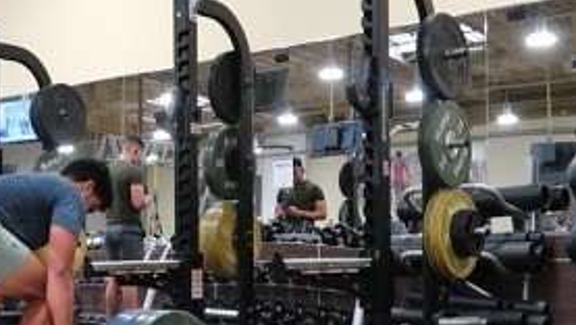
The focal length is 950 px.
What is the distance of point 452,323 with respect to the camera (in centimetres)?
508

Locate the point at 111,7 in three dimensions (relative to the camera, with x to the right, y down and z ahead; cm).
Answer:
(-141, -124, 758)

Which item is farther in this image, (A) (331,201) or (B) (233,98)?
(A) (331,201)

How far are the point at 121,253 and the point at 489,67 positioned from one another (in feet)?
8.45

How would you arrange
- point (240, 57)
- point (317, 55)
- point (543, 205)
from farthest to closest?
point (317, 55) > point (543, 205) > point (240, 57)

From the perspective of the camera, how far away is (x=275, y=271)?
13.0 ft

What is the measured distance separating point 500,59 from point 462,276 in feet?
8.47

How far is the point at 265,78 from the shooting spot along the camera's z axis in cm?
688

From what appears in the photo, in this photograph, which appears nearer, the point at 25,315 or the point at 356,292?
the point at 25,315

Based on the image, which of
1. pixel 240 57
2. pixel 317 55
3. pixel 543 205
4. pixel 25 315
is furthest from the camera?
pixel 317 55

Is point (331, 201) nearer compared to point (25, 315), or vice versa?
point (25, 315)

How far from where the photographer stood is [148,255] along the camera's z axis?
5.98 m

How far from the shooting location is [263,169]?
7.30m

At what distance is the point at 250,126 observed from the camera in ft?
15.1

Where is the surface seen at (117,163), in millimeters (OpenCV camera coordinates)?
(-960, 2, 5332)

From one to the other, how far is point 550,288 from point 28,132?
4.24 meters

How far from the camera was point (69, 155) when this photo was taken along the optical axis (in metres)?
6.03

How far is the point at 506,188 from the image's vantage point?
592 centimetres

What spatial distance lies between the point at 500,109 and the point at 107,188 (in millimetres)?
3885

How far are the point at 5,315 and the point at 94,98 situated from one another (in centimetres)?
206

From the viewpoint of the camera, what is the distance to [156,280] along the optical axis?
4355 millimetres

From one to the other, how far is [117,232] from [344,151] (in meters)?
1.97

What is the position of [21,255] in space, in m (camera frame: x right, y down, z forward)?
(-0.78, 0.27, 2.73)
